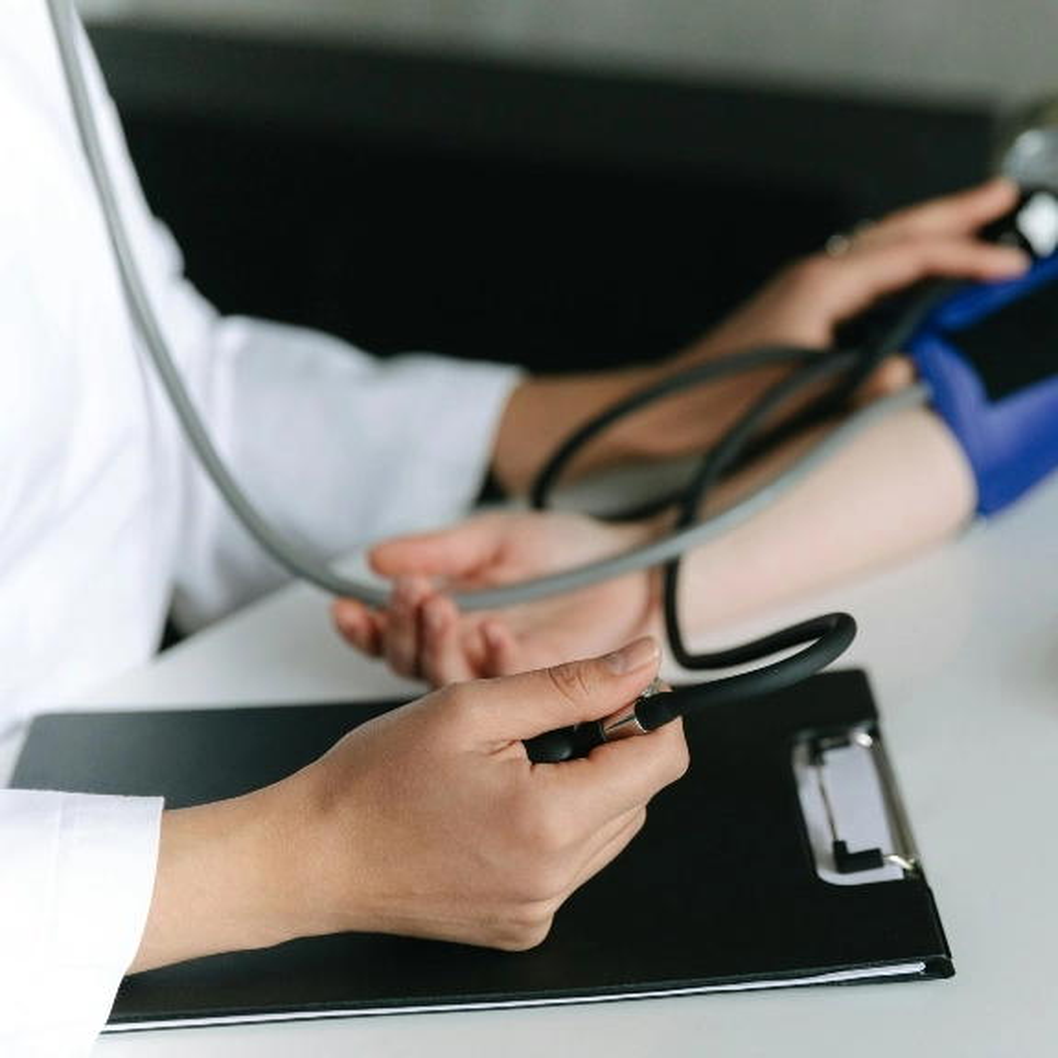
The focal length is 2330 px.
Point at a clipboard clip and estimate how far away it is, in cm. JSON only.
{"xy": [854, 806], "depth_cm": 79.9}
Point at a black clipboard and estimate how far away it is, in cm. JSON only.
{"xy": [600, 937], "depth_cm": 75.1}
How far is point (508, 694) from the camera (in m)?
0.740
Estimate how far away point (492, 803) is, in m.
0.740
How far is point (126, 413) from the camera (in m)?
0.949
